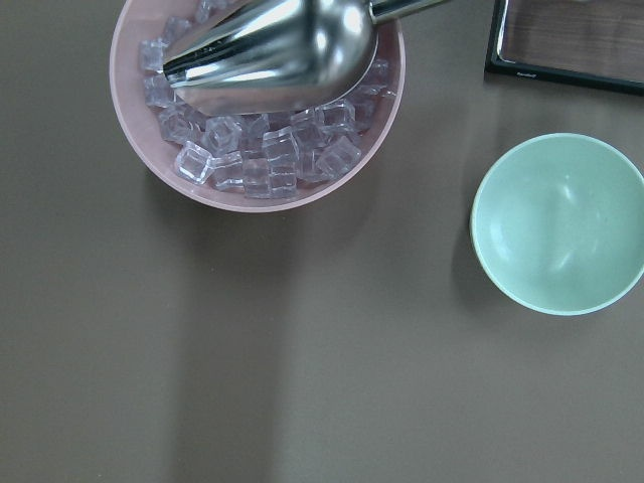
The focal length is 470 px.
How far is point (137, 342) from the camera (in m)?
0.407
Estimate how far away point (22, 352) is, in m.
0.409
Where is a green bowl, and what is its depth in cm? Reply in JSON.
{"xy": [557, 220], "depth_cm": 39.4}
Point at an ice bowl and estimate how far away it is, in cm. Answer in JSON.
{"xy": [142, 20], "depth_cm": 33.3}
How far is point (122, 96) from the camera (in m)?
0.327
